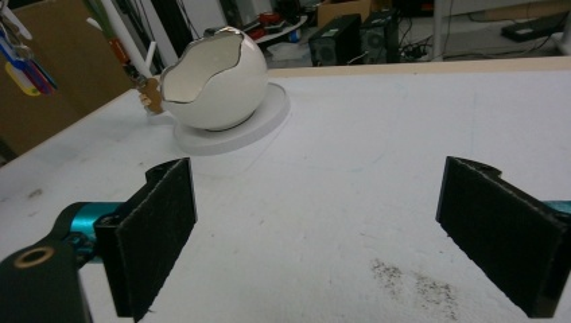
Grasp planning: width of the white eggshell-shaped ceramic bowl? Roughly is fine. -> about 13 centimeters
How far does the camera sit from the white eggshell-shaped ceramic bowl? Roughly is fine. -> about 31 centimeters
